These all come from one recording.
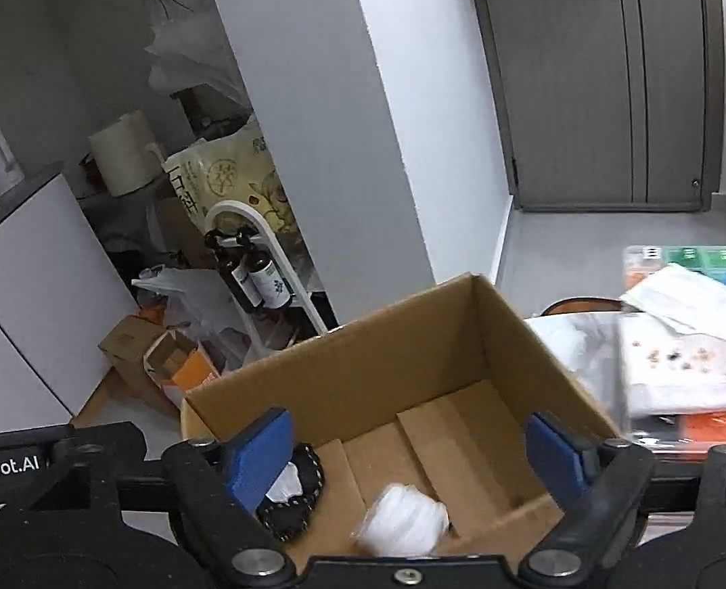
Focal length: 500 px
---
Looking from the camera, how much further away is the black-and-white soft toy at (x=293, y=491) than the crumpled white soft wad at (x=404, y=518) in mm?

About 50 mm.

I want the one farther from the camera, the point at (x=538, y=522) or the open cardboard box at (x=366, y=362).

The open cardboard box at (x=366, y=362).

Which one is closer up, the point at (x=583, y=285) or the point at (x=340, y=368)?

The point at (x=340, y=368).

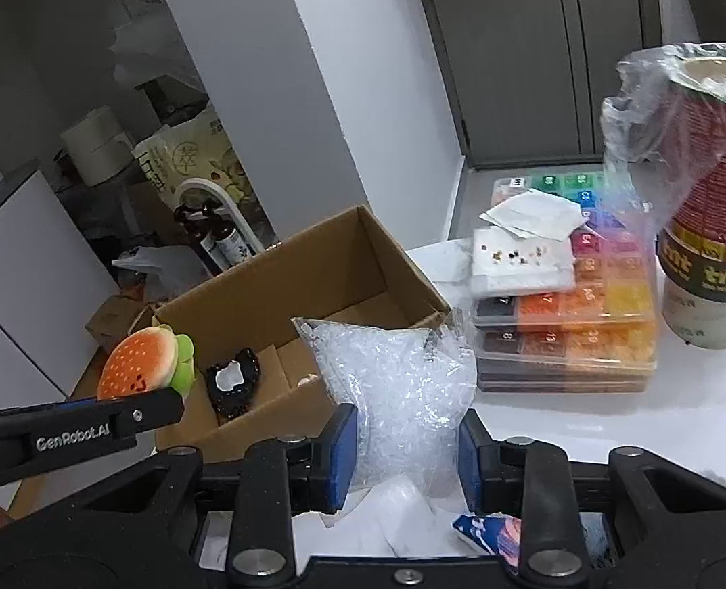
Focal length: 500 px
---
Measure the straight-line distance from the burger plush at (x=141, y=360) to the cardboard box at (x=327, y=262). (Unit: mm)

About 215 mm.

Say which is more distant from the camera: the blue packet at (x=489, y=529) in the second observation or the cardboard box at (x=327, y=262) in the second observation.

The cardboard box.

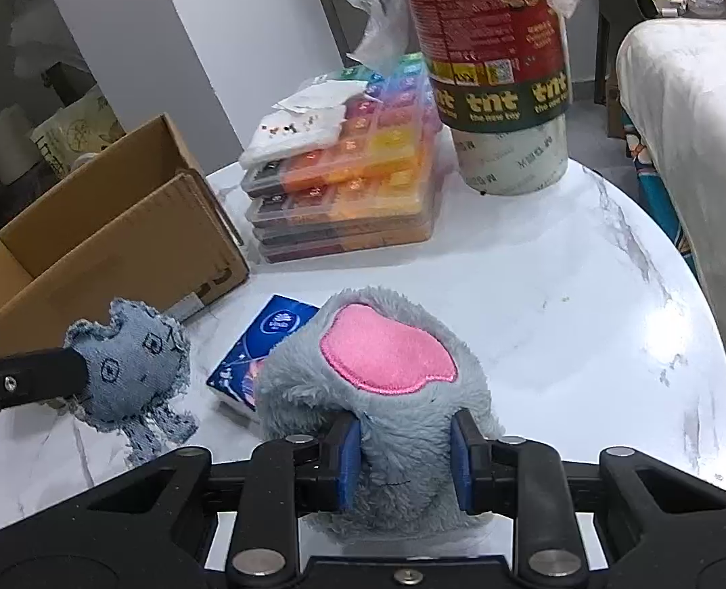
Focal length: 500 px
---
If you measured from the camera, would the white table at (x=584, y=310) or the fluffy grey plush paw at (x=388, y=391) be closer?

The fluffy grey plush paw.

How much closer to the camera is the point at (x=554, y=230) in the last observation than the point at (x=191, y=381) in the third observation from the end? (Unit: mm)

932 mm.

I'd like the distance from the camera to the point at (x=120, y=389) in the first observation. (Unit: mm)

About 1631 mm.

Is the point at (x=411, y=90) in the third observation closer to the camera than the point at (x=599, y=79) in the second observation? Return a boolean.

True

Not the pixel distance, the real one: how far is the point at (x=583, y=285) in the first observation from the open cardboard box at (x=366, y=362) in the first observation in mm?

About 1300 mm.

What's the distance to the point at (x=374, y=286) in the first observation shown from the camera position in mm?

About 1027 mm.

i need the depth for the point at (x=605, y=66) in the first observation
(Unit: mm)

About 1367 mm.

